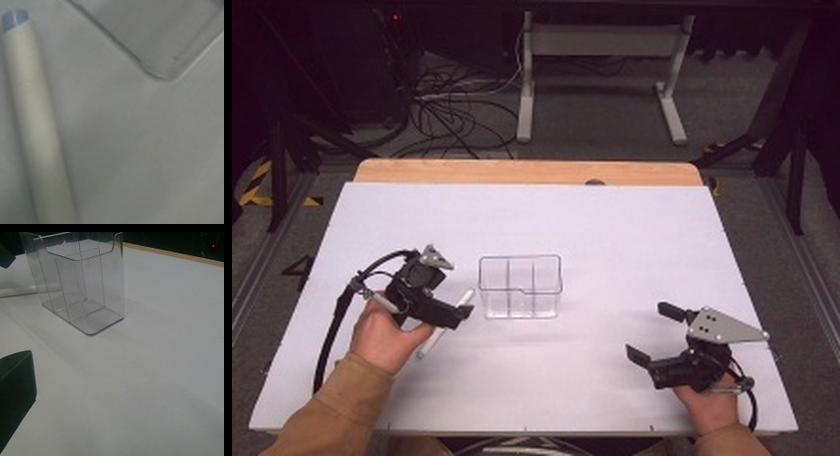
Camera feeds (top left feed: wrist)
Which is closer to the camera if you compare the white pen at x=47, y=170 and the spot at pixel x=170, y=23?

the white pen at x=47, y=170

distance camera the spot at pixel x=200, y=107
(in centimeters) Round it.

17 cm

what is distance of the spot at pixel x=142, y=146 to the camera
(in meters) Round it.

0.16 m

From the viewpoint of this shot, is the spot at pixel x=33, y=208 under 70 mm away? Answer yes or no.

no

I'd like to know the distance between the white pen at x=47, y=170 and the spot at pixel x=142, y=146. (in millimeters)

38 mm

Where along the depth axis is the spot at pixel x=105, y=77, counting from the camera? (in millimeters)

167 mm

